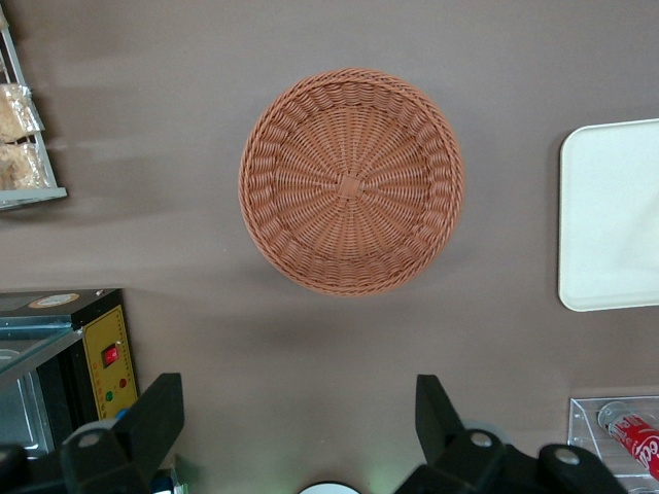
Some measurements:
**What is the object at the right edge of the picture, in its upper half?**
A white tray

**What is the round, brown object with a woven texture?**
It is a wicker basket.

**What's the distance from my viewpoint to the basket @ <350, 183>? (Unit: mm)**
558 mm.

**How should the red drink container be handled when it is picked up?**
Grip it gently, without crushing it.

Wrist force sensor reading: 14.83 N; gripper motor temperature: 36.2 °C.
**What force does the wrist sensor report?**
14.83 N

